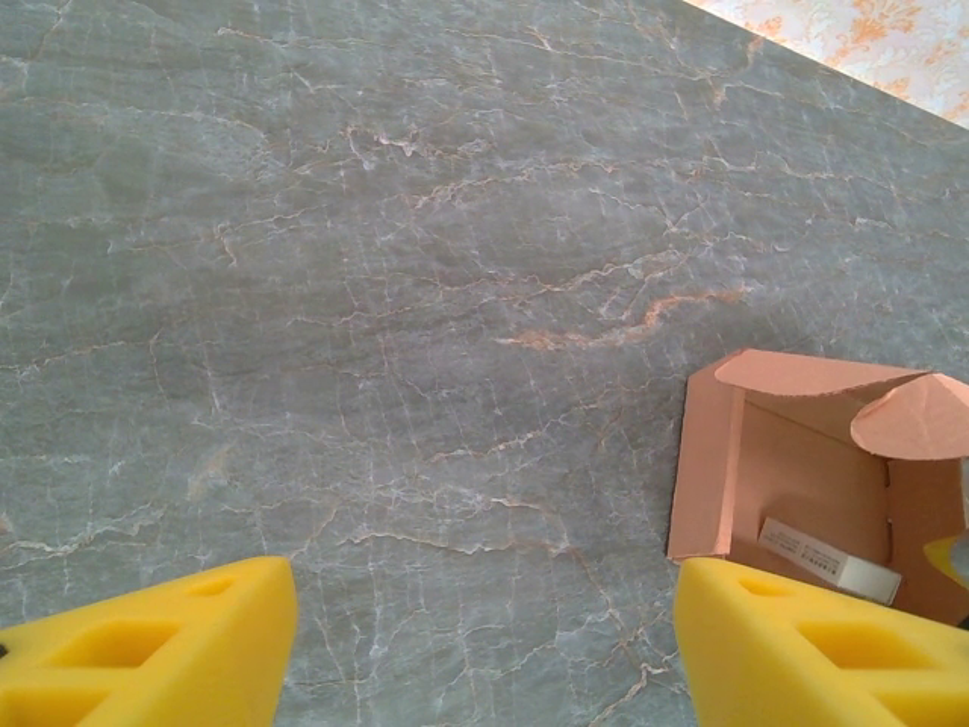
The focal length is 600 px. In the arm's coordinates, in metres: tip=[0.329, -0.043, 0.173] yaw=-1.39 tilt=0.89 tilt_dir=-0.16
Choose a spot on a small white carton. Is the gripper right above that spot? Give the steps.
Small white carton: at (825, 556)
Spot straight below the gripper: (334, 590)
Offset right in the image: about 0.216 m
Offset up in the image: about 0.013 m
Image right, in the arm's axes = (cos(yaw), sin(yaw)) = (cos(-1.39), sin(-1.39)) = (0.180, -0.984)
Image up, in the arm's axes = (-sin(yaw), cos(yaw)) = (0.984, 0.180)
Move = offset right * image right + offset up * image up = 0.216 * (0.180, -0.984) + 0.013 * (0.984, 0.180) = (0.052, -0.210) m
New position = tip + move = (0.329, -0.043) + (0.052, -0.210) = (0.381, -0.253) m
Distance to move = sqrt(0.052^2 + (-0.210)^2) = 0.216 m
Lined up (within 0.02 m)? 0.216 >= 0.02, so no
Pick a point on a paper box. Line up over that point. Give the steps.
Paper box: at (788, 470)
Spot straight below the gripper: (334, 590)
Offset right in the image: about 0.246 m
Offset up in the image: about 0.063 m
Image right, in the arm's axes = (cos(yaw), sin(yaw)) = (cos(-1.39), sin(-1.39)) = (0.180, -0.984)
Image up, in the arm's axes = (-sin(yaw), cos(yaw)) = (0.984, 0.180)
Move = offset right * image right + offset up * image up = 0.246 * (0.180, -0.984) + 0.063 * (0.984, 0.180) = (0.106, -0.231) m
New position = tip + move = (0.329, -0.043) + (0.106, -0.231) = (0.435, -0.274) m
Distance to move = sqrt(0.106^2 + (-0.231)^2) = 0.254 m
Lined up before moving (within 0.02 m)? 0.254 >= 0.02, so no
